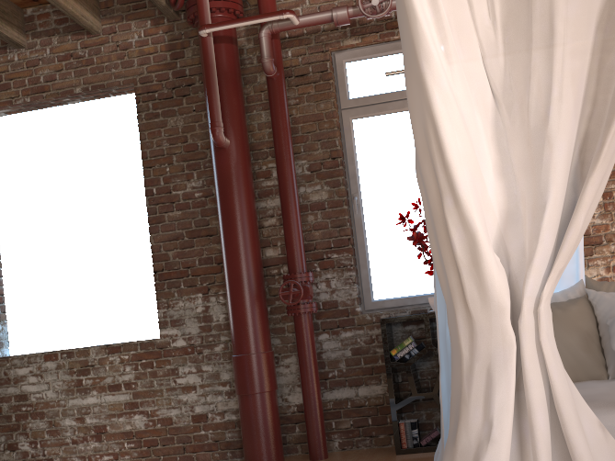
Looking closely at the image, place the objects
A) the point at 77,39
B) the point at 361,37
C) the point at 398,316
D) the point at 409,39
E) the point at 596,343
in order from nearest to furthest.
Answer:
the point at 409,39
the point at 596,343
the point at 398,316
the point at 361,37
the point at 77,39

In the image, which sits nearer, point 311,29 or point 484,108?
point 484,108

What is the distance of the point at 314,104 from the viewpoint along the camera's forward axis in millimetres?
5520

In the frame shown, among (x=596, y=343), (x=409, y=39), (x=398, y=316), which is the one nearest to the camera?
(x=409, y=39)

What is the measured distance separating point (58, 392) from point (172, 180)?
1.70m

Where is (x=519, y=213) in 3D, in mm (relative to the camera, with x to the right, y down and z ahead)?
(478, -38, 1809)

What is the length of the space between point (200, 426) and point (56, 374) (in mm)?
1127

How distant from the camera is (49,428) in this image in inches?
227

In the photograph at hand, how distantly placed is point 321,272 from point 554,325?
2.11 metres

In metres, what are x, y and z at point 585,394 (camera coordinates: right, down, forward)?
(1.08, 0.64, 3.08)

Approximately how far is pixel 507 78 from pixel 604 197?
3.51 m

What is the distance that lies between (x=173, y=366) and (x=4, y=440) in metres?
1.38

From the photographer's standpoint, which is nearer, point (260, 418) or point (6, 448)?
point (260, 418)

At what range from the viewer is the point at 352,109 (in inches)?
218

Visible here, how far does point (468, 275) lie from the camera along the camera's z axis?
1758mm

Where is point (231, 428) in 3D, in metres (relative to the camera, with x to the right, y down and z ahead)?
(-0.51, 1.34, 5.48)

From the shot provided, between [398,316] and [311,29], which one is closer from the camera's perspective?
[398,316]

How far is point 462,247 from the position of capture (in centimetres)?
176

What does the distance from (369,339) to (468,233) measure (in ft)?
12.0

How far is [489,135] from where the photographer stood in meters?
1.84

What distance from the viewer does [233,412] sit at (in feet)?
18.0

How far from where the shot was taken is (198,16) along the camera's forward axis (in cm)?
525

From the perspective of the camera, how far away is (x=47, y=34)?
5989 mm
